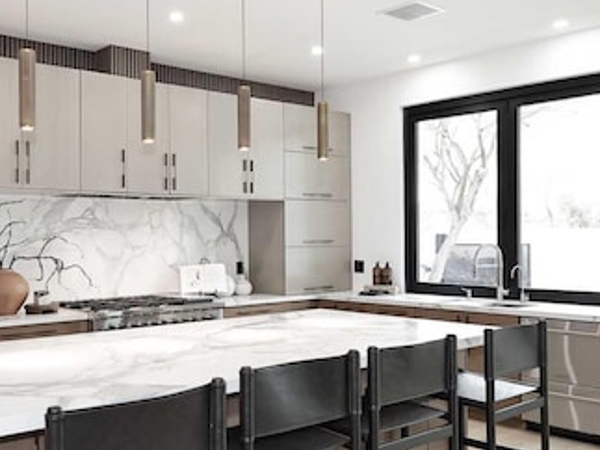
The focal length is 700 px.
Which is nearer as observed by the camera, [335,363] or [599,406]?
[335,363]

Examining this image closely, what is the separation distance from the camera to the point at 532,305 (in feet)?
16.6

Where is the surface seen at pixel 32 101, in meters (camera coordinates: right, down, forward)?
(-1.01, -0.47, 2.57)

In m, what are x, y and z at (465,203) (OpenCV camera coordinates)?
(1.31, -0.17, 5.85)

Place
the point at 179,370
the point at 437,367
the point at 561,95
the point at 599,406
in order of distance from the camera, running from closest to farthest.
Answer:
1. the point at 179,370
2. the point at 437,367
3. the point at 599,406
4. the point at 561,95

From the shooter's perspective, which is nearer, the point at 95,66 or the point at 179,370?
the point at 179,370

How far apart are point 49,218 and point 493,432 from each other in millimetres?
3287

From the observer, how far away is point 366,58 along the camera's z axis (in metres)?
5.62

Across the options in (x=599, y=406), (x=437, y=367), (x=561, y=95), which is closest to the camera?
(x=437, y=367)

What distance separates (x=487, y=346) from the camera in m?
3.00

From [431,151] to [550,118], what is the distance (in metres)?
1.01

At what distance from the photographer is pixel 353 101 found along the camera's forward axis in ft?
21.3

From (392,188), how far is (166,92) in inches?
86.2

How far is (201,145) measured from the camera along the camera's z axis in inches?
208

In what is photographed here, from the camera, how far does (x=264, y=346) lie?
9.41ft

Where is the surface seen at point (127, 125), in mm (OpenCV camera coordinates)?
(-1192, -684, 4750)

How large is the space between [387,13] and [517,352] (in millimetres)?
2344

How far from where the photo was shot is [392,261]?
244 inches

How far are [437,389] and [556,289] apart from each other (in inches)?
111

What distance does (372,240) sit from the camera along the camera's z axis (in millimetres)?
6338

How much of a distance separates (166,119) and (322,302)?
2001 millimetres

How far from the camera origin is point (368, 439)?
2.62m

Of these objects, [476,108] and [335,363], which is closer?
[335,363]
